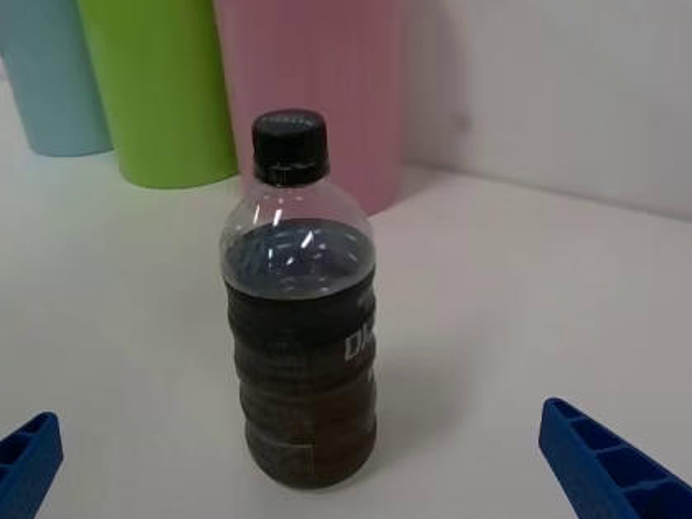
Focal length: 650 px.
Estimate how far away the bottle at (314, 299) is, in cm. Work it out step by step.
Actual size: about 6.5 cm
Opposite edges: (227, 299), (375, 299)
Size in pixels = 375 - 227 = 148 px
Depth = focal length * actual size / size in pixels = 650 * 6.5 / 148 = 28.5 cm
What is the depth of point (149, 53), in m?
0.57
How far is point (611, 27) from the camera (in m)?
0.50
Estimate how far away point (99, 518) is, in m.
0.32
